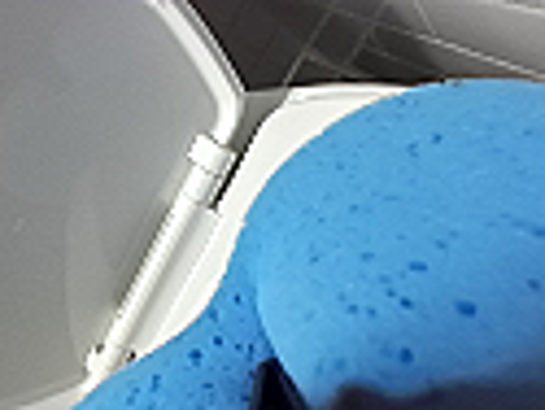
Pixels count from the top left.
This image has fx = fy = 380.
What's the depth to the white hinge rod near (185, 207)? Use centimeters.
25.4 centimeters.
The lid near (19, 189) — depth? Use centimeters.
20.8 centimeters.
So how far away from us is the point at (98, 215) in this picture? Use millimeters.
241 millimeters.
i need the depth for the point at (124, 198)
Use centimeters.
24.5 centimeters.
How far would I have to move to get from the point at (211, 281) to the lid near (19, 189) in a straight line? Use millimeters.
130 millimeters.
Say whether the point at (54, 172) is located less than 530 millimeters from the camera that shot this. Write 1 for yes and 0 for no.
1
